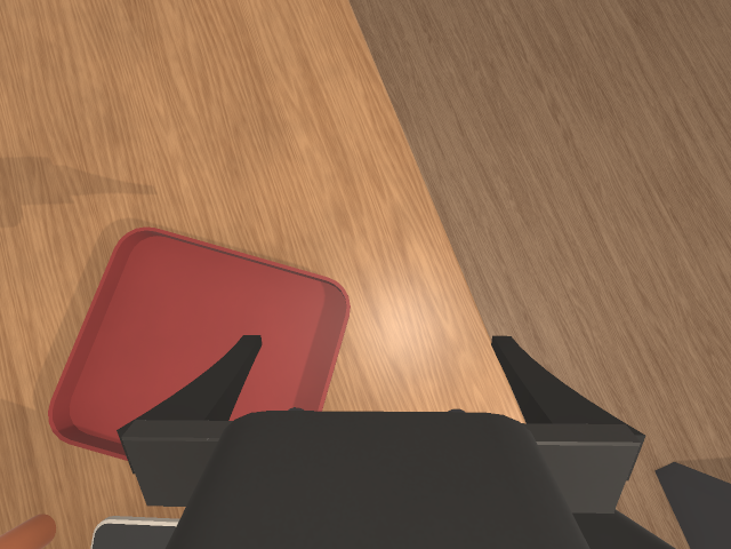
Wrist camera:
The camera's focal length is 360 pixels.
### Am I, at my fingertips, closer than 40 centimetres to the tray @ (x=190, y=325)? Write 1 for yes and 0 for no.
1

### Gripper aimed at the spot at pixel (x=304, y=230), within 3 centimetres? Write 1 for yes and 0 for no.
0

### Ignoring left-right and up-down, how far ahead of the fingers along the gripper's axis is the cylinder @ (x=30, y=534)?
Along the gripper's pointing direction, the cylinder @ (x=30, y=534) lies ahead of the fingertips by 3.7 centimetres.

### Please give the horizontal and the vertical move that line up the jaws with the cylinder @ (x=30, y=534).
The alignment correction needed for the cylinder @ (x=30, y=534) in the tool frame is 23.5 centimetres to the left and 18.5 centimetres down.

